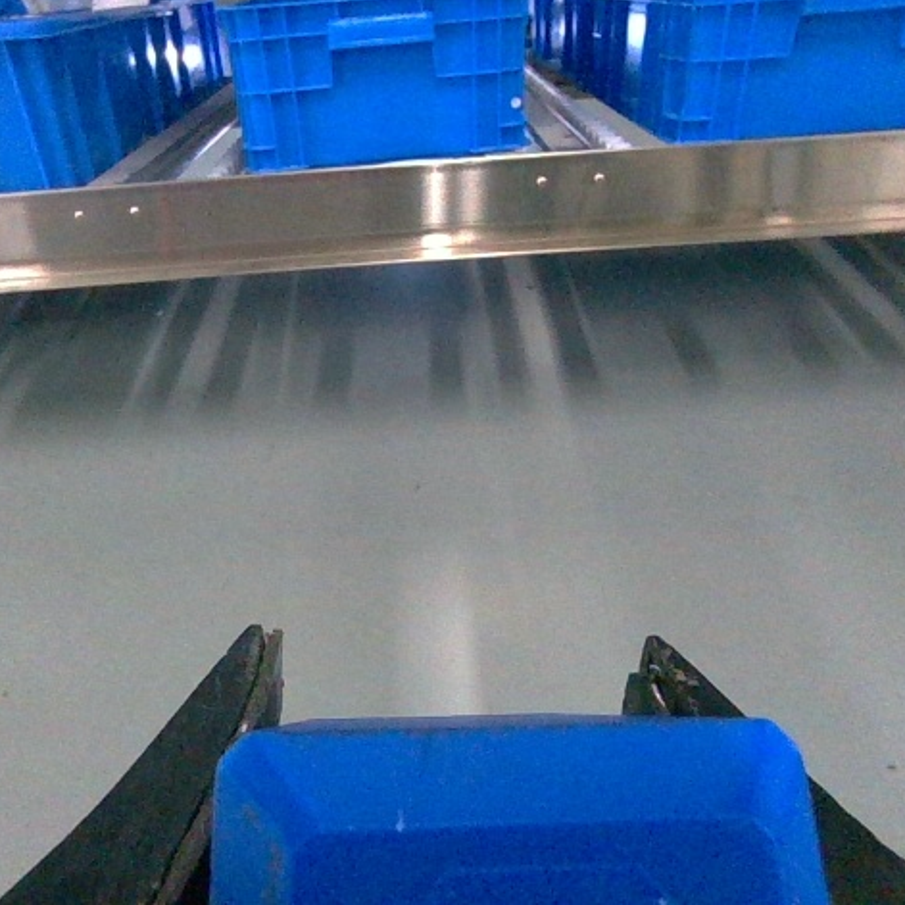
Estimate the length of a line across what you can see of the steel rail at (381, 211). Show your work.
Physical span ~ 9.7 cm
Endpoints: (378, 166), (385, 263)
Span in pixels = sqrt((385 - 378)**2 + (263 - 166)**2) = 97 px
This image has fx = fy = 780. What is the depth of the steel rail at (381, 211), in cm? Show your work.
Distance from the camera = focal length * physical span / span in pixels = 780 * 9.7 / 97 = 78.0 cm
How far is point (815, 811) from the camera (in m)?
0.064
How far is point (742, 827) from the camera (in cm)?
5.8
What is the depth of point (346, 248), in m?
0.818
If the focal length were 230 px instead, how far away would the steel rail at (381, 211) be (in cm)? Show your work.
Distance from the camera = focal length * physical span / span in pixels = 230 * 9.7 / 97 = 23.0 cm
